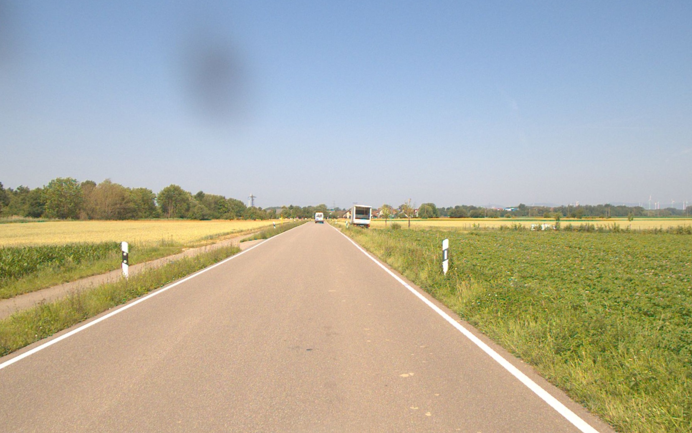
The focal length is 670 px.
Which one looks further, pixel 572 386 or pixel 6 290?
pixel 6 290

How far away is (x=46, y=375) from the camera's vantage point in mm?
6801

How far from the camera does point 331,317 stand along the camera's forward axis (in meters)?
10.4

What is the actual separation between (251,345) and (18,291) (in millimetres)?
11715

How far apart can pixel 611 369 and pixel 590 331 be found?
1.31 m

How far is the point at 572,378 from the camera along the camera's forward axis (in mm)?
6251

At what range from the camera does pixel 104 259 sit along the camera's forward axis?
2744cm

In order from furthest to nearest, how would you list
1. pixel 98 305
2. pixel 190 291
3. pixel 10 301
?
pixel 10 301, pixel 190 291, pixel 98 305

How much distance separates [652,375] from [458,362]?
2.20m

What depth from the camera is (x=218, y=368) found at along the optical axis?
6.81 m

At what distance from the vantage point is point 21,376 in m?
6.73

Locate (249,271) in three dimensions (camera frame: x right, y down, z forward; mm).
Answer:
(-2809, 1525, 19574)

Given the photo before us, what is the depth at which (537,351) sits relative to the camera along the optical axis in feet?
23.9

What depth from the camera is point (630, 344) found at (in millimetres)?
6483

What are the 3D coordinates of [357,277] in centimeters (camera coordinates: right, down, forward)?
(30, 148, 1712)

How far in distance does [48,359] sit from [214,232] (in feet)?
179

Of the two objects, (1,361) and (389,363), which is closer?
(389,363)

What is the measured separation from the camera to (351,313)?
35.1 ft

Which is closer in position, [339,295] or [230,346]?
[230,346]

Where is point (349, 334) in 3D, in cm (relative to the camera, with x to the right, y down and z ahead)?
(5, 146, 876)

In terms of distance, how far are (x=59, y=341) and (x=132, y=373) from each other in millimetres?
2637

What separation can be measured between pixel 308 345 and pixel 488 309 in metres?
3.26

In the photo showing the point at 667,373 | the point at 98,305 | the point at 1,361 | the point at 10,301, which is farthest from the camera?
the point at 10,301
